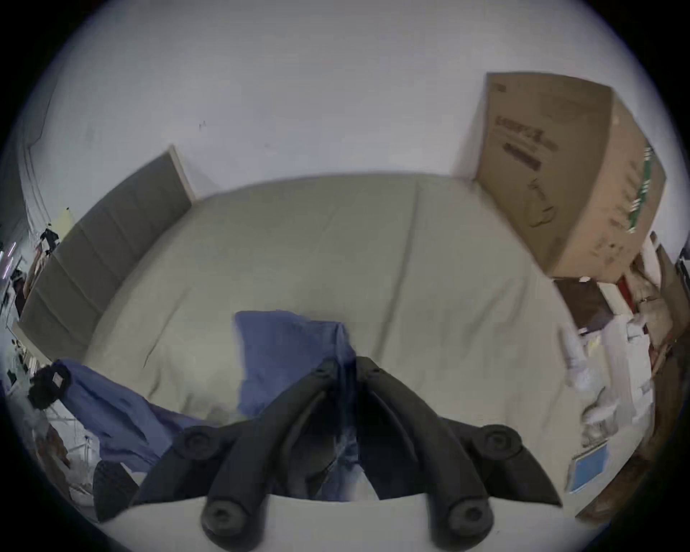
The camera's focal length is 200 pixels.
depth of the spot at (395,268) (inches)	16.2
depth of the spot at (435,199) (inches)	23.7
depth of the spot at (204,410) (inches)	9.5
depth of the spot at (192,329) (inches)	13.9
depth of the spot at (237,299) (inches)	15.7
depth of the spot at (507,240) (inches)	17.4
